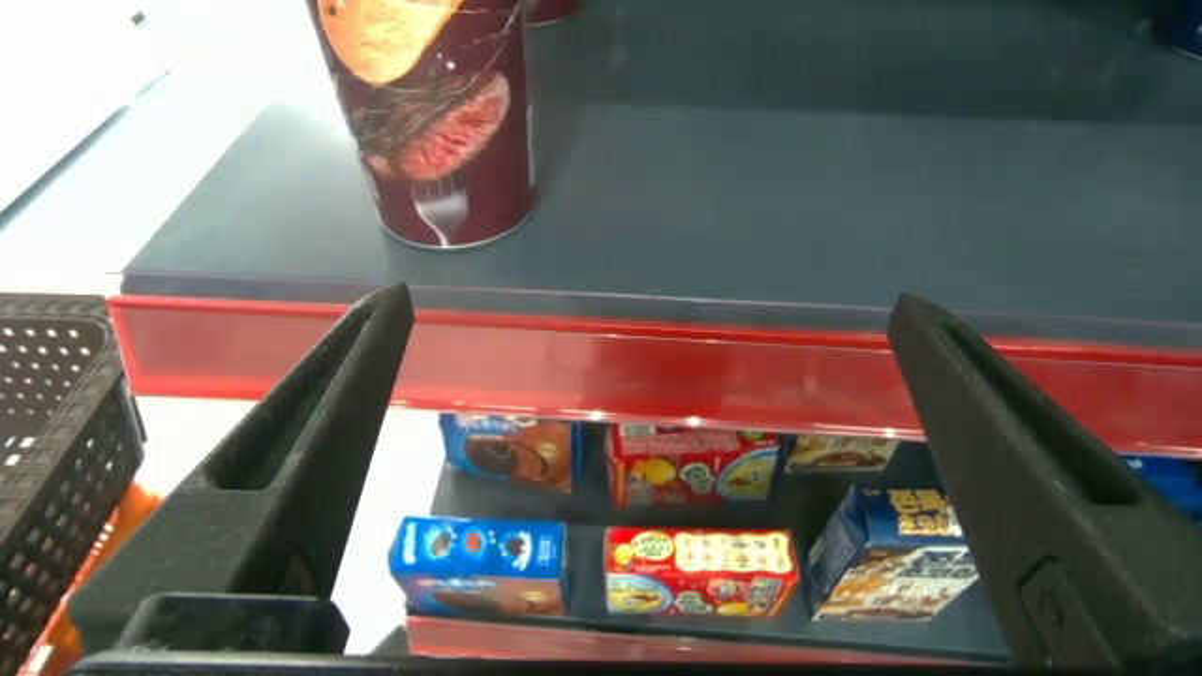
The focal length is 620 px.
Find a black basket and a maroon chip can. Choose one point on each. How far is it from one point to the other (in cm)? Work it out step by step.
Black basket: at (55, 451), depth: about 23.2 cm
Maroon chip can: at (432, 113), depth: about 18.7 cm
Offset in the image plane: about 19.3 cm
Depth offset = 23.2 - 18.7 = 4.5 cm
Total distance = sqrt(offset in the image plane^2 + depth offset^2) = sqrt(19.3^2 + 4.5^2) = 19.8 cm
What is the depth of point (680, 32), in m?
0.343
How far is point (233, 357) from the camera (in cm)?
21.8
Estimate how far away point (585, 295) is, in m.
0.206
